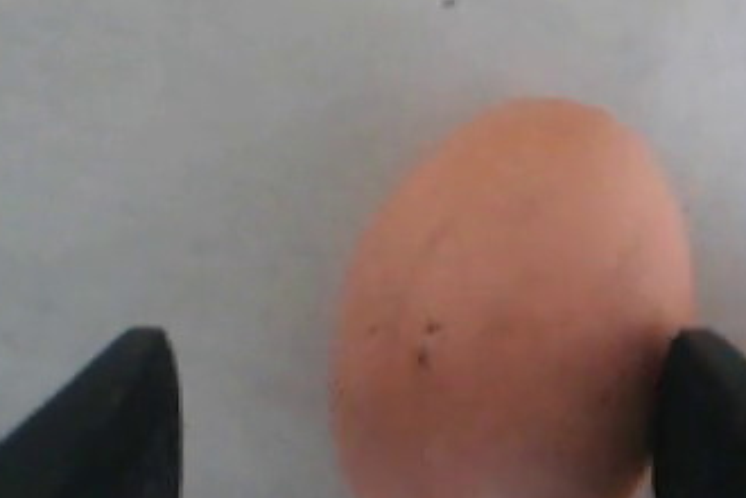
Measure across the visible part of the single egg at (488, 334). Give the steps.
True size: about 3.7 cm
Opposite edges: (341, 286), (652, 389)
Apparent size = sqrt((652 - 341)^2 + (389 - 286)^2) = 328 px
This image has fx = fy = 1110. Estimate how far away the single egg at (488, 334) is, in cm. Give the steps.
Distance from the camera = focal length * true size / apparent size = 1110 * 3.7 / 328 = 12.5 cm
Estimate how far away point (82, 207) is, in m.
0.157
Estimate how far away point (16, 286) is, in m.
0.157
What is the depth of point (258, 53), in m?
0.157
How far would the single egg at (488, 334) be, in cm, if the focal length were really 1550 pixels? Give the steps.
Distance from the camera = focal length * true size / apparent size = 1550 * 3.7 / 328 = 17.5 cm
